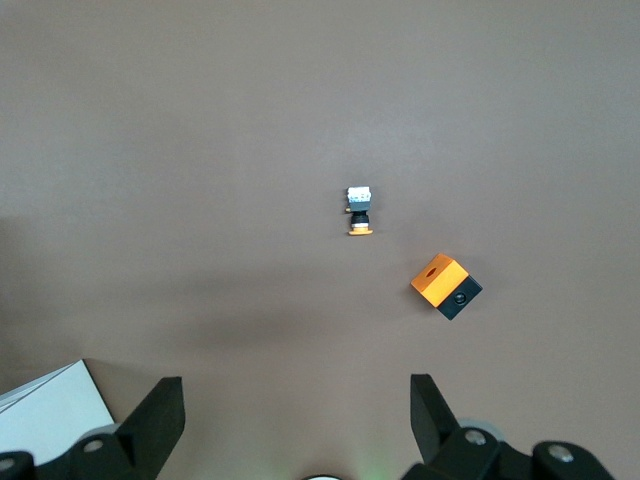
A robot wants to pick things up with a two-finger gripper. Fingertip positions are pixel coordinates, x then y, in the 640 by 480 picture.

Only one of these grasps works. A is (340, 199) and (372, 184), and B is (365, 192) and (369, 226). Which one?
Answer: A

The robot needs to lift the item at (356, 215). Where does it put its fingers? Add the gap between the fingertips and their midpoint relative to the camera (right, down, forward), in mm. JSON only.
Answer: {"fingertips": [[342, 211], [373, 209]], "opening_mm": 51, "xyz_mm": [59, -51, 637]}

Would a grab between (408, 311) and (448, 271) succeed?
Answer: No

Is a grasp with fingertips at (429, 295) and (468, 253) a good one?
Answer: No

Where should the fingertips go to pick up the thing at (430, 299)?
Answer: [[427, 307], [466, 267]]

